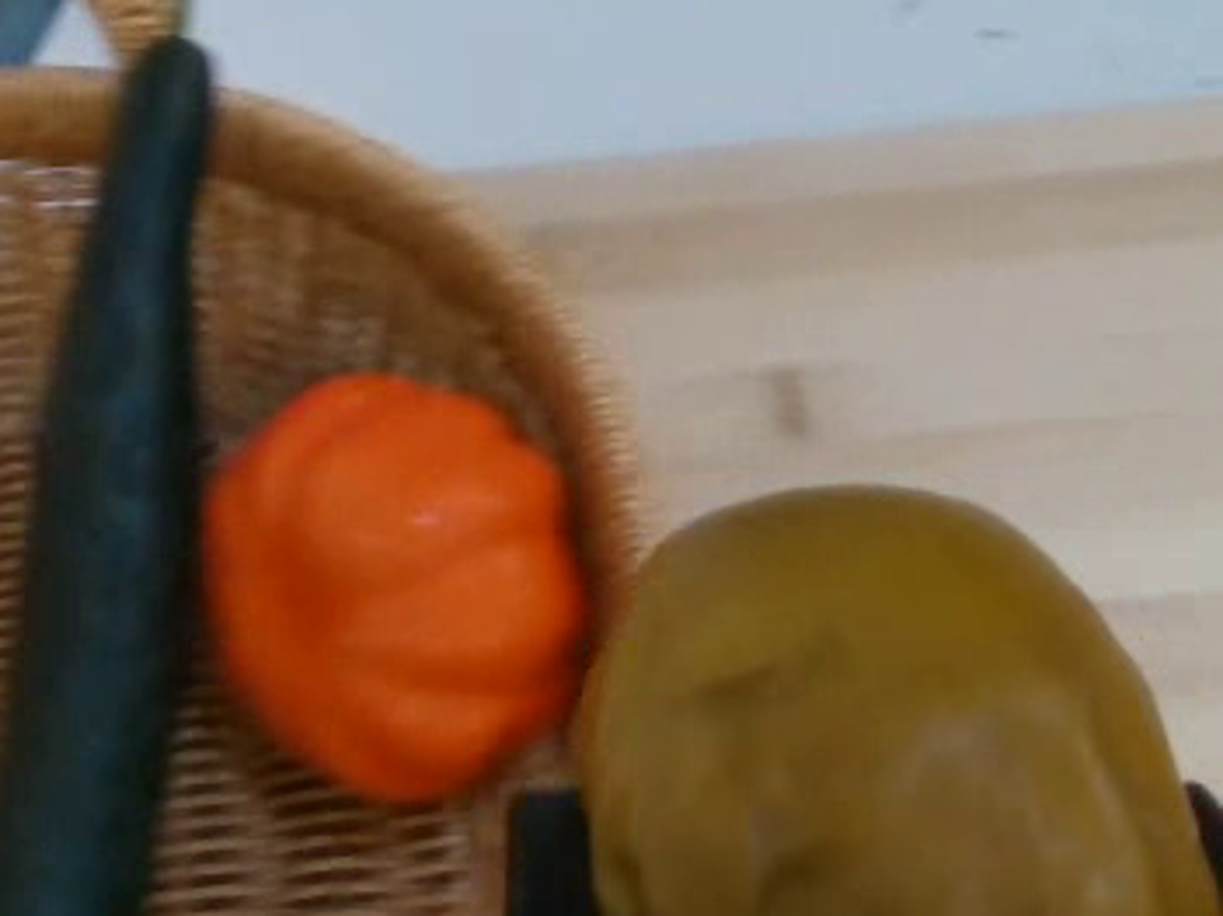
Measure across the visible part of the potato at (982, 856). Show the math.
Physical span ≈ 4.5 cm
Edges: (596, 892), (1197, 836)
Span in the image = √((1197 - 596)² + (892 - 836)²) = 604 px
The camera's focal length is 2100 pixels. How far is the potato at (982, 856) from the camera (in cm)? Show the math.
Depth = focal length × physical span / span in the image = 2100 × 4.5 / 604 = 15.6 cm
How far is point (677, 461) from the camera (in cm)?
47.8
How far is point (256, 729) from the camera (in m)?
0.437
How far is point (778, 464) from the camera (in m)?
0.476
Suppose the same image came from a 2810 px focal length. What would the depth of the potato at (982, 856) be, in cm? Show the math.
Depth = focal length × physical span / span in the image = 2810 × 4.5 / 604 = 20.9 cm
